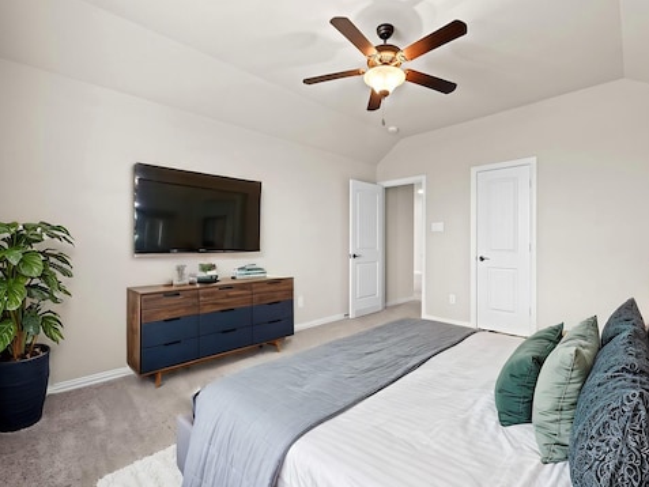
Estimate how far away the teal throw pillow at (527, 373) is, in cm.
130.3
